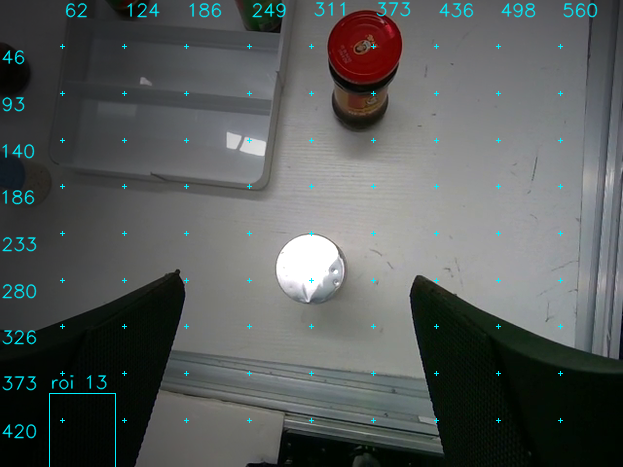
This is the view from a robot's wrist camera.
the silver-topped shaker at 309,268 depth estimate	0.307 meters
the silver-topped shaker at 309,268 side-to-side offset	0.004 meters to the right
